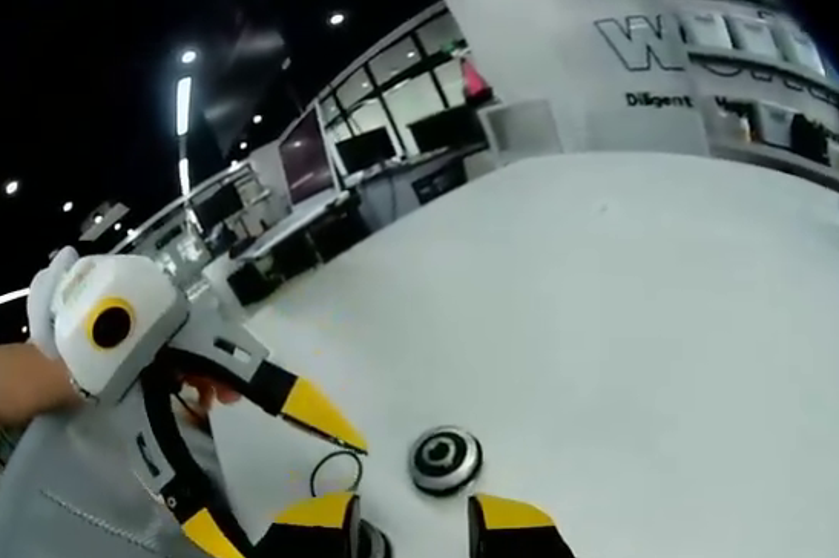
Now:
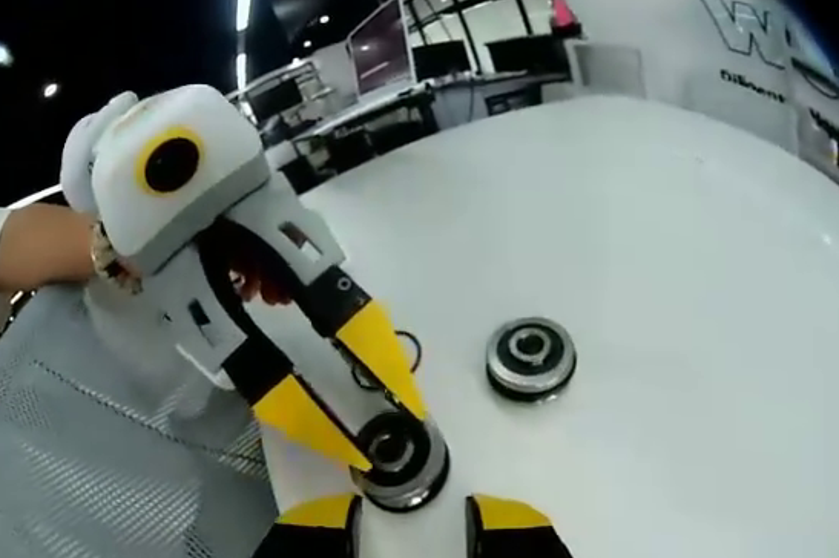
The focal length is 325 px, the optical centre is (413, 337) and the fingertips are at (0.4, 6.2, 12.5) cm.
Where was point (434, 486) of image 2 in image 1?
out of view
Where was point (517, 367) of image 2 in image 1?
[433, 471]
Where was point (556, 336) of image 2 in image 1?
[460, 440]
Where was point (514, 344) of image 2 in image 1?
[426, 453]
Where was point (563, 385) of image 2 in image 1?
[476, 473]
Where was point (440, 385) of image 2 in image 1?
[378, 491]
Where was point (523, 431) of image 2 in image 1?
[447, 520]
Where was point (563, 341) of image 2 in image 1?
[466, 442]
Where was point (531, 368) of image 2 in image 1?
[444, 469]
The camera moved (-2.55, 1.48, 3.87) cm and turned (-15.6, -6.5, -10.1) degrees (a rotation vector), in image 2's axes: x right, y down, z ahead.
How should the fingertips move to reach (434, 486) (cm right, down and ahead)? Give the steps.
In image 1: out of view, so can't triangulate
Depth by eye ≈ 11.9 cm
Right of the camera ≈ 0.9 cm
Down from the camera ≈ 5.9 cm
Offset = (right, down, depth) - fingertips = (0.9, 5.9, 11.9) - (0.4, 6.2, 12.5) = (0.5, -0.3, -0.6) cm
Between the fingers? yes
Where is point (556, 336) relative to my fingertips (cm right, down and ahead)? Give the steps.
In image 1: (460, 440)
Lens distortion: too large to triangulate
Depth by eye ≈ 13.9 cm
Right of the camera ≈ 6.6 cm
Down from the camera ≈ -0.1 cm
Offset = (right, down, depth) - fingertips = (6.6, -0.1, 13.9) - (0.4, 6.2, 12.5) = (6.2, -6.3, 1.4) cm
Between the fingers? no
